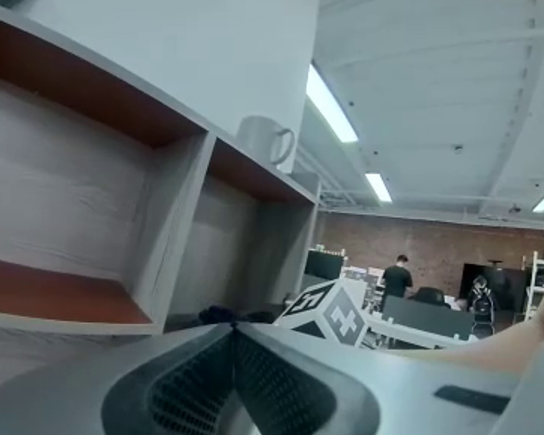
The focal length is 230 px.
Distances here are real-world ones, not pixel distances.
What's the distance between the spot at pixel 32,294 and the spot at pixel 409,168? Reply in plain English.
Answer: Just about 4.29m.
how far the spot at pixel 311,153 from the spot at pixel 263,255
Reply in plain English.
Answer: Around 3.63m.
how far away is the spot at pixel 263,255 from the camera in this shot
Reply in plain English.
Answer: Somewhere near 0.46m.
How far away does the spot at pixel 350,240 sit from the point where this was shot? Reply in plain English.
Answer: 5.41m or so.
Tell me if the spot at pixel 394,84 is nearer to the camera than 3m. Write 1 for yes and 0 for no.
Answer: 1
